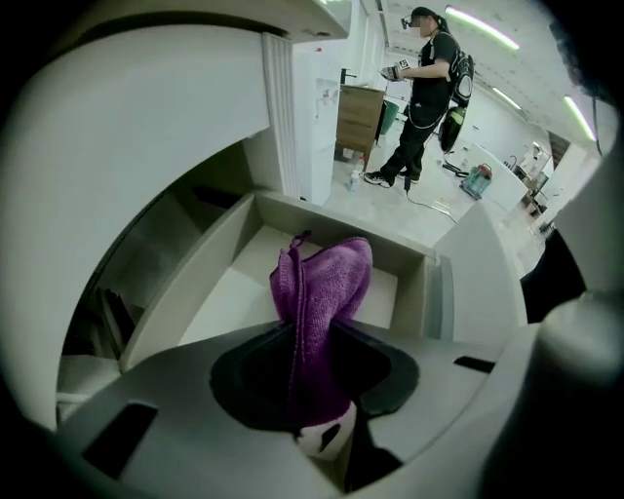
Please tell me the depth of the spot at 369,329 as seen from the camera. (in millimeters)
79 millimeters
I'd like the distance from the camera to the open drawer near 195,279. (in millimeters)
126 millimeters
Which of the purple cloth near 330,279 and the spot at 380,337 is the camera farther from?
The purple cloth near 330,279
the spot at 395,339 further from lens than the spot at 401,224
Return a boolean.
False
What depth does the camera see the spot at 213,165 at? (in millimeters)
192 millimeters
For the spot at 381,216 and the spot at 251,185, whose distance to the camera is larger?
The spot at 381,216
